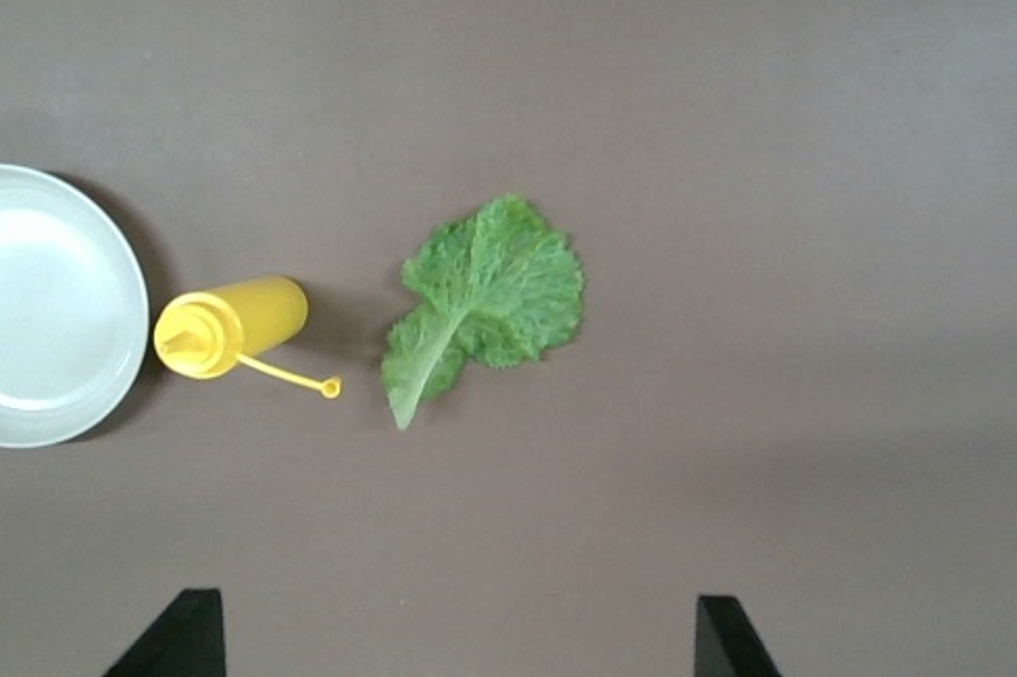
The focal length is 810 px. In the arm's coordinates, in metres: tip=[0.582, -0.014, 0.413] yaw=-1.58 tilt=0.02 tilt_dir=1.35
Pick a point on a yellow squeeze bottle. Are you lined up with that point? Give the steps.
Yellow squeeze bottle: at (228, 328)
Going straight down, the gripper lands at: (513, 342)
Error right in the image ≈ -0.152 m
Error up in the image ≈ 0.026 m
Image right, in the arm's axes = (cos(yaw), sin(yaw)) = (cos(-1.58), sin(-1.58)) = (-0.009, -1.000)
Image up, in the arm's axes = (-sin(yaw), cos(yaw)) = (1.000, -0.009)
Move = error right · image right + error up · image up = -0.152 · (-0.009, -1.000) + 0.026 · (1.000, -0.009) = (0.027, 0.152) m
Goal = tip + move = (0.582, -0.014) + (0.027, 0.152) = (0.609, 0.138) m
Length of the move = √(0.027² + 0.152²) = 0.154 m
Lined up (within 0.02 m)? 0.154 ≥ 0.02, so no
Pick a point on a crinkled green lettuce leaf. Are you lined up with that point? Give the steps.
Crinkled green lettuce leaf: at (484, 303)
Going straight down, the gripper lands at: (513, 342)
Error right in the image ≈ -0.019 m
Error up in the image ≈ 0.028 m
Image right, in the arm's axes = (cos(yaw), sin(yaw)) = (cos(-1.58), sin(-1.58)) = (-0.009, -1.000)
Image up, in the arm's axes = (-sin(yaw), cos(yaw)) = (1.000, -0.009)
Move = error right · image right + error up · image up = -0.019 · (-0.009, -1.000) + 0.028 · (1.000, -0.009) = (0.028, 0.019) m
Goal = tip + move = (0.582, -0.014) + (0.028, 0.019) = (0.610, 0.005) m
Length of the move = √(0.028² + 0.019²) = 0.034 m
Lined up (within 0.02 m)? 0.034 ≥ 0.02, so no
